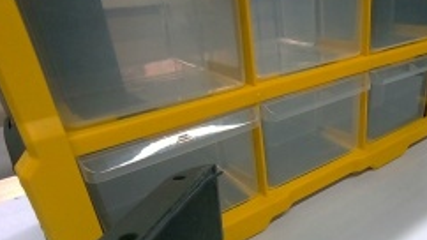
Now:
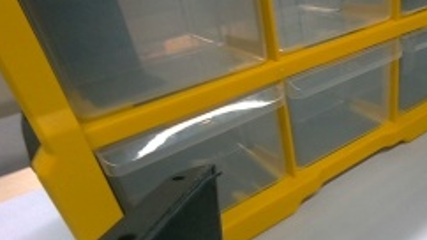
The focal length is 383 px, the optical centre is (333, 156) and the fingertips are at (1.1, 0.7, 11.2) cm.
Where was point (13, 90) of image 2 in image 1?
[3, 98]
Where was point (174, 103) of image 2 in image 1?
[156, 118]
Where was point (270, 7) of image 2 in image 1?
[251, 38]
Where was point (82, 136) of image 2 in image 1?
[66, 143]
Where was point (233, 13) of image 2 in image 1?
[216, 41]
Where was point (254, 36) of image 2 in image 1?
[234, 63]
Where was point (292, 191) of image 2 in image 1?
[263, 208]
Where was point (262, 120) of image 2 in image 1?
[237, 141]
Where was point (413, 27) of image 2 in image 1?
[382, 63]
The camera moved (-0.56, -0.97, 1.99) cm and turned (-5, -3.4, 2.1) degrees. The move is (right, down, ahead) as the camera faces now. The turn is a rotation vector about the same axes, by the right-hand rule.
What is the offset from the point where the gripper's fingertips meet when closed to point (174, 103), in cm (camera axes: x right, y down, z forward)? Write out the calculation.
In image 1: (156, 118)
Lens distortion: small
With the camera's turn undone = (156, 118) rotated by (5, 3.4, -2.1) degrees = (179, 91)
Shift in y = 91 - 103 = -12 px
Pixels from centre = 91 - 156 = -65 px
Depth = (focal length × move down - pixels from centre × move ahead) / shift = (383 × (-0.97) - (-65) × 1.99) / (-12) = (-371.51 - (-129.35)) / (-12) = -242.16 / (-12) = 20.2 cm
Right of the camera = (x - centre x) × depth / focal length = (174 - 333) × 20.2 / 383 = -8.4 cm
Down from the camera = (y - centre y) × depth / focal length = (103 - 156) × 20.2 / 383 = -2.8 cm
Offset = (right, down, depth) - fingertips = (-8.4, -2.8, 20.2) - (1.1, 0.7, 11.2) = (-9.5, -3.5, 9.0) cm
Between the fingers? no
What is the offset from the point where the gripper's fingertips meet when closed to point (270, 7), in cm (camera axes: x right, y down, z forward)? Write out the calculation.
In image 1: (251, 38)
Lens distortion: small
With the camera's turn undone = (251, 38) rotated by (5, 3.4, -2.1) degrees = (267, 5)
Shift in x = 267 - 270 = -3 px, too small to triangulate
Estimated depth ≈ 23.2 cm
Right of the camera = (x - centre x) × depth / focal length = (270 - 333) × 23.2 / 383 = -3.8 cm
Down from the camera = (y - centre y) × depth / focal length = (7 - 156) × 23.2 / 383 = -9.0 cm
Offset = (right, down, depth) - fingertips = (-3.8, -9.0, 23.2) - (1.1, 0.7, 11.2) = (-4.9, -9.7, 12.0) cm
Between the fingers? no
